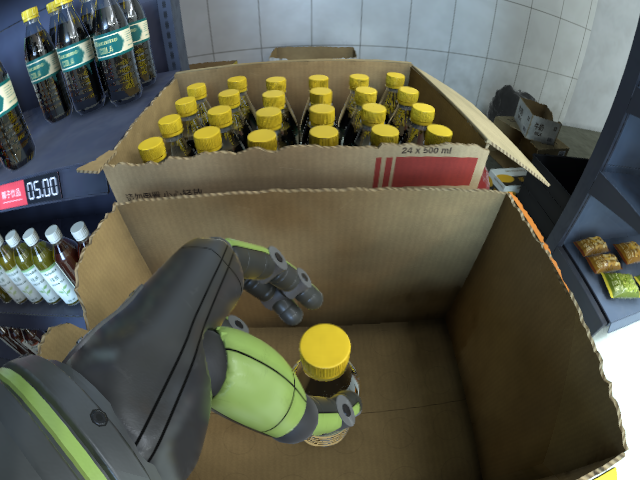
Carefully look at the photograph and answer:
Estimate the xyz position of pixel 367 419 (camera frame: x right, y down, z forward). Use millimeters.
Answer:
(58, 219, 360)

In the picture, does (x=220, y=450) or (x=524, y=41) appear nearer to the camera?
(x=220, y=450)

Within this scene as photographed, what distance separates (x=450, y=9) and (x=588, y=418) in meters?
2.22

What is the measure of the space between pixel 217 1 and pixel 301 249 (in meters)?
1.88

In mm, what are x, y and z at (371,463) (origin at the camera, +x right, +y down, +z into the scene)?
(60, 260, 320)

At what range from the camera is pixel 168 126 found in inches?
14.72

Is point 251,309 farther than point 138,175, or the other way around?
point 251,309

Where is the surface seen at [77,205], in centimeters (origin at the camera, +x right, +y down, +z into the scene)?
(-73.7, -10.5, 81.4)

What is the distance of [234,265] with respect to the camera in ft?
0.42

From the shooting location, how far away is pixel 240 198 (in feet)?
0.95

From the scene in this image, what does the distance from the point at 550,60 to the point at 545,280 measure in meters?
2.60

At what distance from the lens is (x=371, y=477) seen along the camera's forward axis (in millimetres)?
308

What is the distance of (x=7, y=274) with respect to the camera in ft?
1.68

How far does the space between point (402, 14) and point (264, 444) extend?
84.24 inches

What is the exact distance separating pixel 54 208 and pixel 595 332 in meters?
1.85

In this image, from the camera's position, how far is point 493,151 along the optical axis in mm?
1763

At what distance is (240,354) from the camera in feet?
0.30

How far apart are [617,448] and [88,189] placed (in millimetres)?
572

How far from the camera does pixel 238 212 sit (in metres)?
0.30

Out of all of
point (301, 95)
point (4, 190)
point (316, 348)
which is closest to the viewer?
point (316, 348)

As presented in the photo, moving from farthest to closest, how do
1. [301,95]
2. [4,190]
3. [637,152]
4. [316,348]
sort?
1. [637,152]
2. [301,95]
3. [4,190]
4. [316,348]

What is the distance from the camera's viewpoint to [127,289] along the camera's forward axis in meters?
0.30

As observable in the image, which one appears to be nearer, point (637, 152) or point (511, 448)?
point (511, 448)
